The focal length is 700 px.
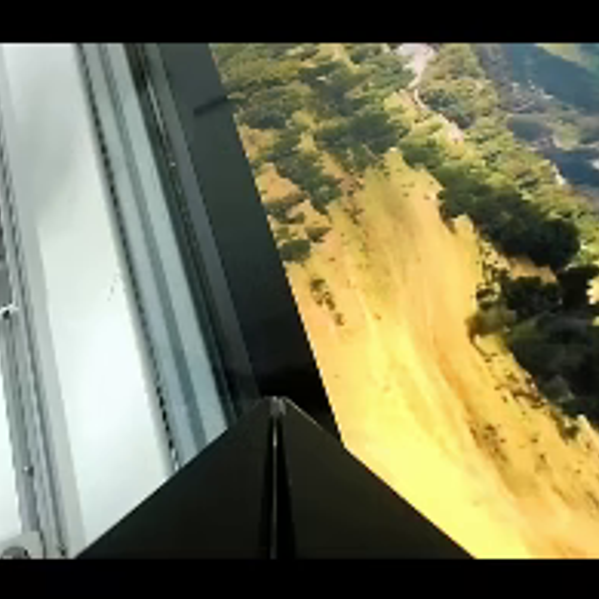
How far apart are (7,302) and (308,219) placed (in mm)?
242

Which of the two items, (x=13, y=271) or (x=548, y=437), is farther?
(x=13, y=271)

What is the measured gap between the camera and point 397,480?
39.6 cm

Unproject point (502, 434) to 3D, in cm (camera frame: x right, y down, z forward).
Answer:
(11.2, 7.5, 39.1)

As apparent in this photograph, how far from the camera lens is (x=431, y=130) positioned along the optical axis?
49.5 centimetres

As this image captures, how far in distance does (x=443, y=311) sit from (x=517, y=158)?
0.12 meters

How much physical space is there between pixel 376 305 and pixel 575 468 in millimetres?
150

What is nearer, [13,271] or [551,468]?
[551,468]

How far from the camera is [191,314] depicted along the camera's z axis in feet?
1.63

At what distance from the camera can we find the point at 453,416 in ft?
1.32

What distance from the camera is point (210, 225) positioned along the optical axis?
1.714ft

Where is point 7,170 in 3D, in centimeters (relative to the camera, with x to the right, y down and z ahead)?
(-25.0, -11.1, 60.2)

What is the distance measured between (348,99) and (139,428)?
28.1cm

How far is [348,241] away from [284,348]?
8.5cm

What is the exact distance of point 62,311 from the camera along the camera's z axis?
0.53 metres

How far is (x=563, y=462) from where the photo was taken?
376mm

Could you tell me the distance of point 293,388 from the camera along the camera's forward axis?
0.44 meters

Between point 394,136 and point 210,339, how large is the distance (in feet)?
0.63

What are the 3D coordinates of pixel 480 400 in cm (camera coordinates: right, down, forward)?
(10.3, 5.8, 40.3)

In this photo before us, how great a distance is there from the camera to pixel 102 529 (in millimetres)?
447
